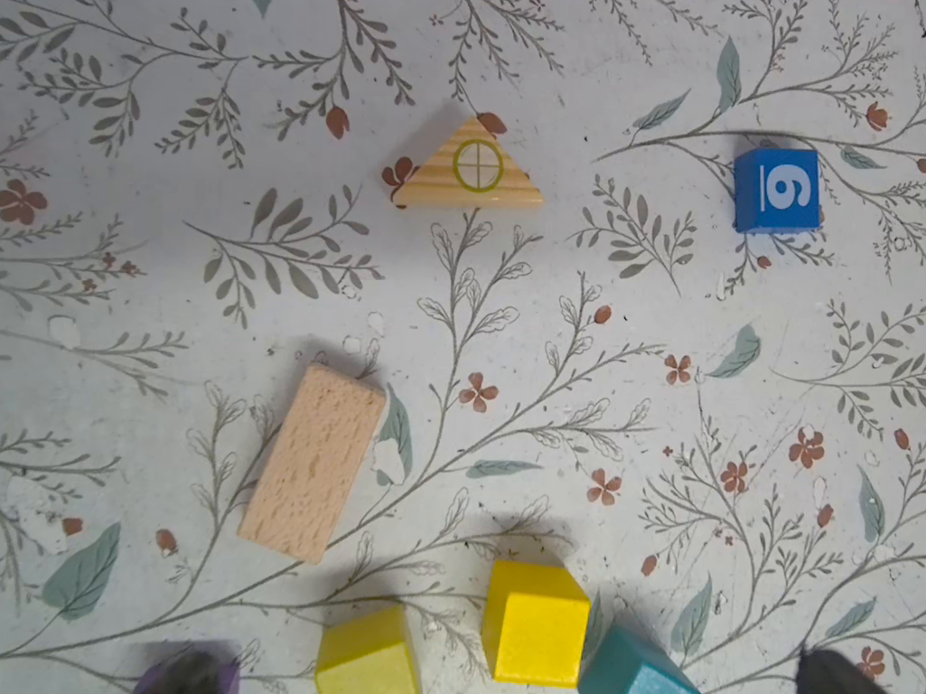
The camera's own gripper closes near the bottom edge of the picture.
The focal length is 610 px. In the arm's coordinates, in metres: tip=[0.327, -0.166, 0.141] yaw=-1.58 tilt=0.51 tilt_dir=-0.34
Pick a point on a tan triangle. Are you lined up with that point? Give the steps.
Tan triangle: pixel (444, 184)
Spot straight below the gripper: (444, 489)
Offset right in the picture ≈ -0.002 m
Offset up in the picture ≈ 0.105 m
Picture right, in the arm's axes = (cos(yaw), sin(yaw)) = (cos(-1.58), sin(-1.58)) = (-0.009, -1.000)
Picture up, in the arm's axes = (-sin(yaw), cos(yaw)) = (1.000, -0.009)
Move = offset right × picture right + offset up × picture up = -0.002 × (-0.009, -1.000) + 0.105 × (1.000, -0.009) = (0.105, 0.001) m
Goal = tip + move = (0.327, -0.166) + (0.105, 0.001) = (0.432, -0.165) m
Length of the move = √(0.105² + 0.001²) = 0.105 m
Lined up (within 0.02 m)? 0.105 ≥ 0.02, so no
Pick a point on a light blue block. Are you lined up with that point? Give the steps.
Light blue block: pixel (637, 693)
Spot straight below the gripper: (444, 489)
Offset right in the picture ≈ 0.067 m
Offset up in the picture ≈ -0.065 m
Picture right, in the arm's axes = (cos(yaw), sin(yaw)) = (cos(-1.58), sin(-1.58)) = (-0.009, -1.000)
Picture up, in the arm's axes = (-sin(yaw), cos(yaw)) = (1.000, -0.009)
Move = offset right × picture right + offset up × picture up = 0.067 × (-0.009, -1.000) + (-0.065) × (1.000, -0.009) = (-0.066, -0.066) m
Goal = tip + move = (0.327, -0.166) + (-0.066, -0.066) = (0.261, -0.232) m
Length of the move = √((-0.066)² + (-0.066)²) = 0.093 m
Lined up (within 0.02 m)? 0.093 ≥ 0.02, so no
